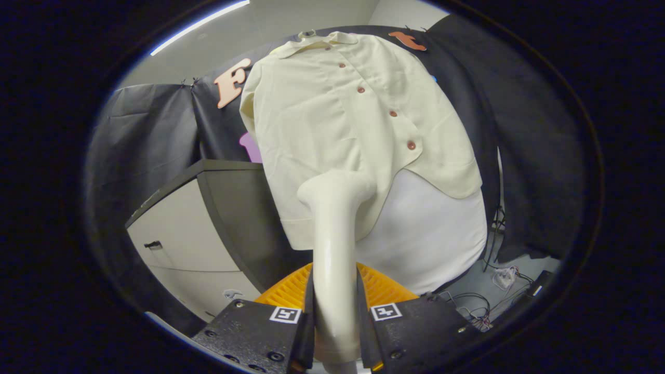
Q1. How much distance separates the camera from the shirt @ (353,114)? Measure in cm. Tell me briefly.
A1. The camera depth at the shirt @ (353,114) is 27.3 centimetres.

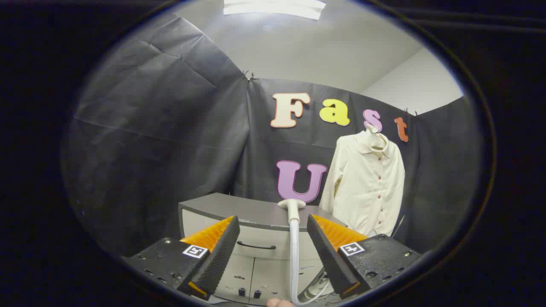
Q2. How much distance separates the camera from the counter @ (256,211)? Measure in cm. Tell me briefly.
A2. The camera depth at the counter @ (256,211) is 44.5 centimetres.

